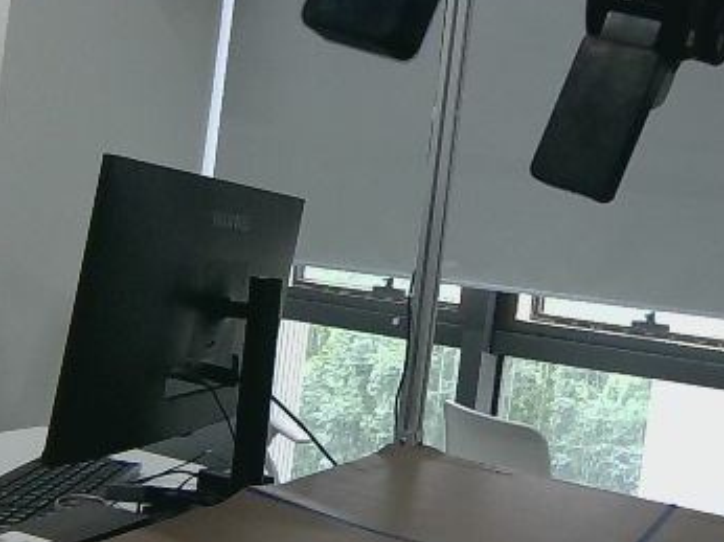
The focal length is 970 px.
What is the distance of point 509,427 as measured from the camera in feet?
6.975

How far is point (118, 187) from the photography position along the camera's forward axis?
0.994 metres

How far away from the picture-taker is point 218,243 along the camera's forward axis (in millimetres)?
1219

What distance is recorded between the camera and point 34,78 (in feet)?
7.711

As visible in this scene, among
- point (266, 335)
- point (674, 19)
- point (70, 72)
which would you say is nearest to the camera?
point (674, 19)

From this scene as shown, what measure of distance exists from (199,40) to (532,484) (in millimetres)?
1983

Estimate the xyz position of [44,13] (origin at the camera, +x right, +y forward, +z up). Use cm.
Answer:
(-74.5, 235.2, 60.9)

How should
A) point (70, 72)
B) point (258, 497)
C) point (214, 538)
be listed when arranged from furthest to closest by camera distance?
point (70, 72) > point (258, 497) > point (214, 538)

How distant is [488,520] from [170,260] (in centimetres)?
45.9

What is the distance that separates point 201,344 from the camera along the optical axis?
1.221 metres

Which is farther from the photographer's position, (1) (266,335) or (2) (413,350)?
(2) (413,350)

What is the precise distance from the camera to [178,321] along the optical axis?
3.792ft

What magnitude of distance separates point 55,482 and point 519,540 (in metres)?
0.664

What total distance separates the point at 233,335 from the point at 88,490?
0.917 ft

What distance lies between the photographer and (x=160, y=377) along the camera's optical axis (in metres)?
1.139

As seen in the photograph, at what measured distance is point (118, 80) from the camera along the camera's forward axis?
8.506 ft

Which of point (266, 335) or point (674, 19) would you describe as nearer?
point (674, 19)

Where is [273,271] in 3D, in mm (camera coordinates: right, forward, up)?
(-124, 1384, 0)

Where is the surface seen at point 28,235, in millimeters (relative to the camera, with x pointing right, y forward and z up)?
(-790, 2389, 86)

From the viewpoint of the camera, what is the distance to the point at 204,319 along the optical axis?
121.6cm

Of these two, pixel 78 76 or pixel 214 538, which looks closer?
pixel 214 538

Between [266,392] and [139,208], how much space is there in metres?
0.300

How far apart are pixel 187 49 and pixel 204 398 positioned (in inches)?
70.32
